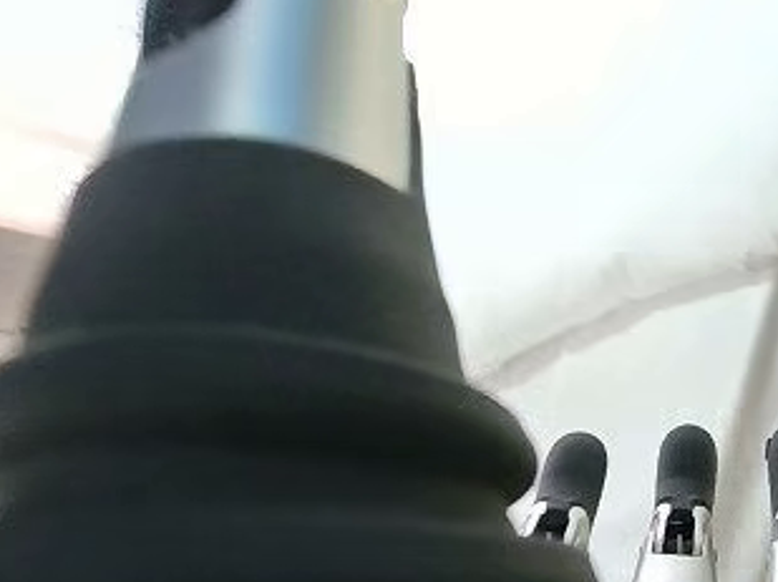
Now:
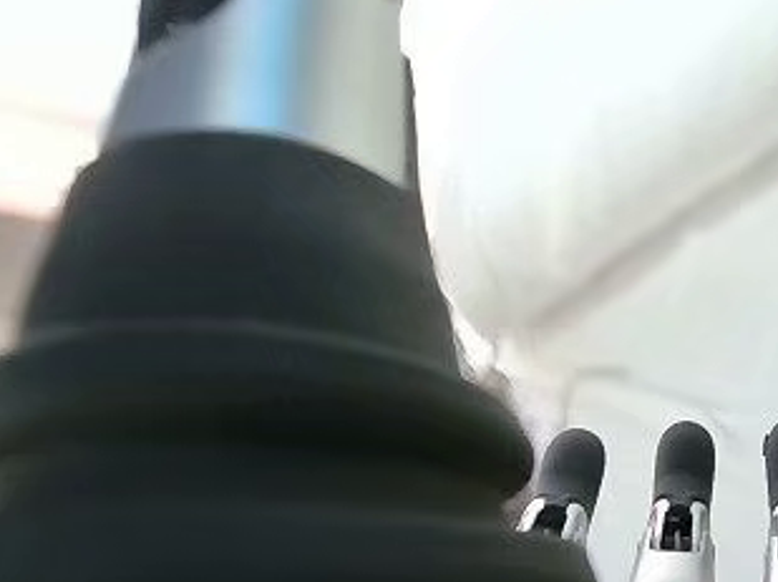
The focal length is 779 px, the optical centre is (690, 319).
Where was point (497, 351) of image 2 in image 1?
hidden
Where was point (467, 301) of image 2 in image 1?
hidden
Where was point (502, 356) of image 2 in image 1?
hidden
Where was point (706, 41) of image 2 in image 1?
[552, 235]
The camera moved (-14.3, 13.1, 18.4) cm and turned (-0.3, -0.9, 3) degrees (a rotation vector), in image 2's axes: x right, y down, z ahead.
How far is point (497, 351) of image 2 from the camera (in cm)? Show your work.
Match in image 1: hidden, so can't triangulate
Estimated depth ≈ 113.1 cm
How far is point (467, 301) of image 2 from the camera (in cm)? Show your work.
Match in image 1: hidden, so can't triangulate
Estimated depth ≈ 104.8 cm
